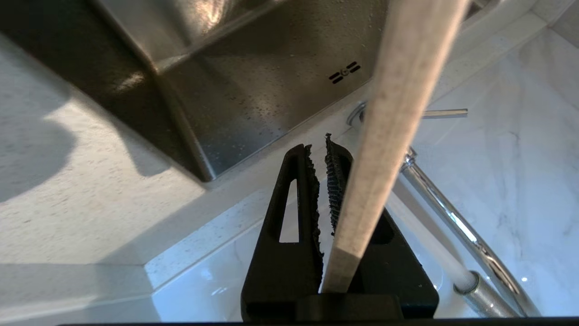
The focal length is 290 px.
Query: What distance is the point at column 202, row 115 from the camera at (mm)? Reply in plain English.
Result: The z-distance from the camera to the point at column 202, row 115 is 419 millimeters.
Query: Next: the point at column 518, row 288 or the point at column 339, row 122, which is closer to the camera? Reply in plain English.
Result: Of the point at column 518, row 288 and the point at column 339, row 122, the lower depth value goes to the point at column 518, row 288.
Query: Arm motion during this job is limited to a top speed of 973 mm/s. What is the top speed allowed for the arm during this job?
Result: 973 mm/s
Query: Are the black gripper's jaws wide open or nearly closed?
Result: Nearly closed
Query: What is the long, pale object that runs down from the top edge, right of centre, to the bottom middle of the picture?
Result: It is a long, flat, pale stick that looks like wood.
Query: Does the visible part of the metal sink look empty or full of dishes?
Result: Empty
